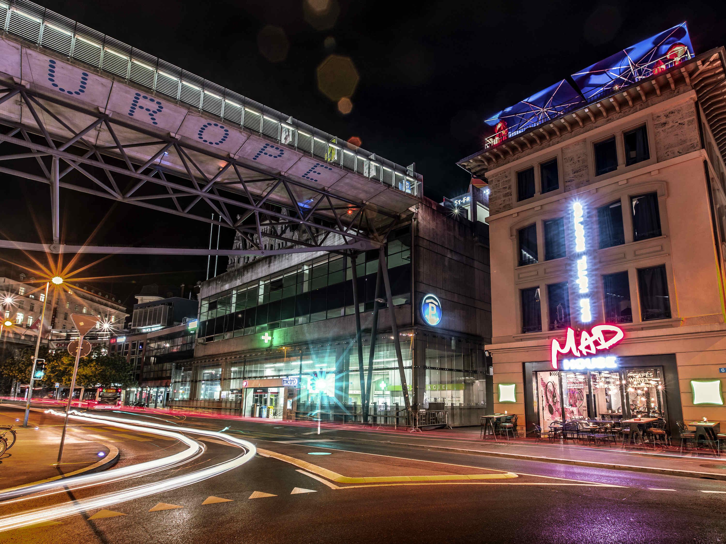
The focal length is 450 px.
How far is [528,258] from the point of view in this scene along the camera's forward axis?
84.2 feet

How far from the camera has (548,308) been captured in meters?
24.0

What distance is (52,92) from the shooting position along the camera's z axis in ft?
63.1

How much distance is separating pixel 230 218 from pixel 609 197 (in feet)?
64.5

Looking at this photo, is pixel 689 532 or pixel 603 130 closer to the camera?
pixel 689 532

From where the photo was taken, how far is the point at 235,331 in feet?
169

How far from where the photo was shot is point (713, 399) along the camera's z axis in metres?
17.8

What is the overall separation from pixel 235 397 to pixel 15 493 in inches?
1662

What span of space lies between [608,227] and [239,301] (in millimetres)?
40103

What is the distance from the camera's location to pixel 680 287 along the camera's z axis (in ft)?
64.1

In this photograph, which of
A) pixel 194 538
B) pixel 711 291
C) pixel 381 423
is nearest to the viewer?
pixel 194 538

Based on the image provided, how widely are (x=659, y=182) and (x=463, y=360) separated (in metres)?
19.8

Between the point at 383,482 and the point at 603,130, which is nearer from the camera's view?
the point at 383,482

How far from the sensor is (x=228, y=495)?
8.41 m

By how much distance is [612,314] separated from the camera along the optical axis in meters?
21.7

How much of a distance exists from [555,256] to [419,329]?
11524mm

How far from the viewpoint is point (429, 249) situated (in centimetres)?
3531

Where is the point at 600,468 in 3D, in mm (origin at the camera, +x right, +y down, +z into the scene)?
(6633, 5497, 12688)

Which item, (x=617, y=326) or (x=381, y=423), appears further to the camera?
(x=381, y=423)

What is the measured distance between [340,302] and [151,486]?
96.7 feet

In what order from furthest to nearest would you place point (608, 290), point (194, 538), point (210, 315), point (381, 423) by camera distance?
point (210, 315) > point (381, 423) > point (608, 290) > point (194, 538)

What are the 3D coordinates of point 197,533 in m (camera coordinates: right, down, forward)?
(-2.21, 3.49, 6.05)

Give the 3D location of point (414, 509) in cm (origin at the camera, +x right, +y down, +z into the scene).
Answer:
(83, 381, 729)
